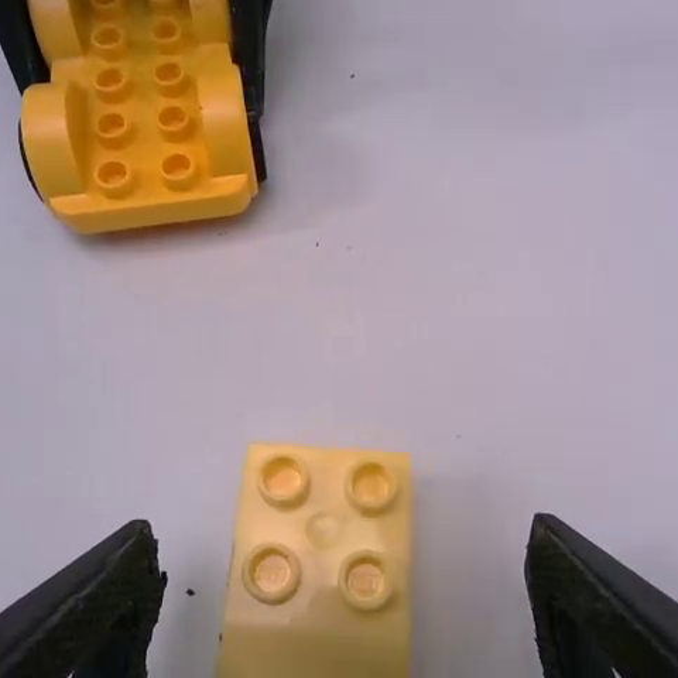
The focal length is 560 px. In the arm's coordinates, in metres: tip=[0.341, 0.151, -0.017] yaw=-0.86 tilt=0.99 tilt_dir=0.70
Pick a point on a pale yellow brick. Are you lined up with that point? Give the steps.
Pale yellow brick: pixel (319, 564)
Spot straight below the gripper: (343, 552)
Offset right in the picture ≈ -0.003 m
Offset up in the picture ≈ -0.002 m
Picture right, in the arm's axes = (cos(yaw), sin(yaw)) = (cos(-0.86), sin(-0.86)) = (0.652, -0.758)
Picture up, in the arm's axes = (-sin(yaw), cos(yaw)) = (0.758, 0.652)
Move = offset right * picture right + offset up * picture up = -0.003 * (0.652, -0.758) + (-0.002) * (0.758, 0.652) = (-0.003, 0.001) m
New position = tip + move = (0.341, 0.151) + (-0.003, 0.001) = (0.338, 0.152) m
Distance to move = sqrt((-0.003)^2 + 0.001^2) = 0.003 m
Lined up (within 0.02 m)? 0.003 < 0.02, so yes
